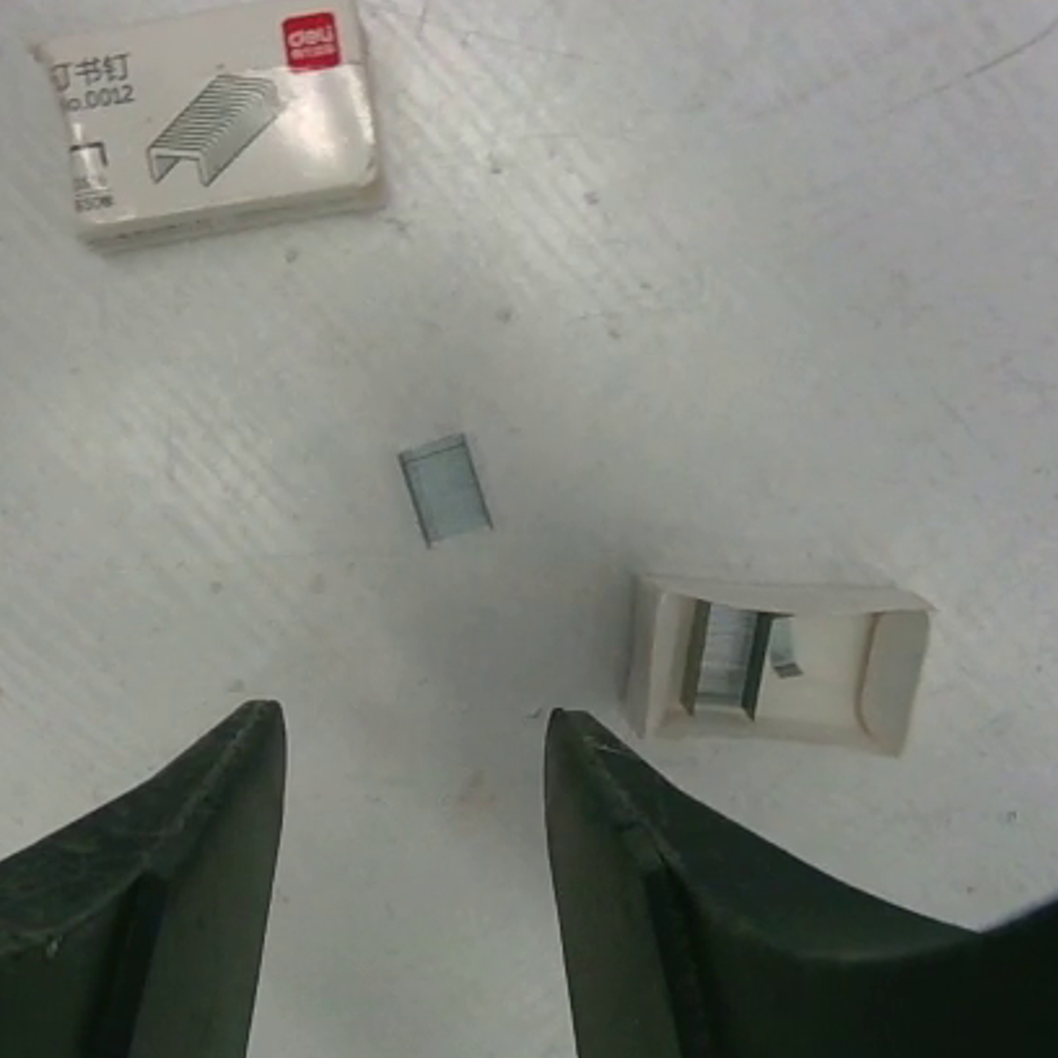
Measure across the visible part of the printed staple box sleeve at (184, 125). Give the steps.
Real size ≈ 4.9 cm
Edges: (66, 146), (370, 93)
Size in the image = sqrt((370 - 66)^2 + (146 - 93)^2) = 309 px
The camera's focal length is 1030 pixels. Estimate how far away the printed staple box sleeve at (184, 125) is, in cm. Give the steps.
Distance = focal length * real size / size in the image = 1030 * 4.9 / 309 = 16.3 cm
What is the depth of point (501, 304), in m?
0.184
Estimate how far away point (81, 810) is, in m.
0.213
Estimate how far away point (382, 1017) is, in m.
0.227
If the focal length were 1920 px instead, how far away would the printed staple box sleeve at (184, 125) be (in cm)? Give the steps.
Distance = focal length * real size / size in the image = 1920 * 4.9 / 309 = 30.4 cm
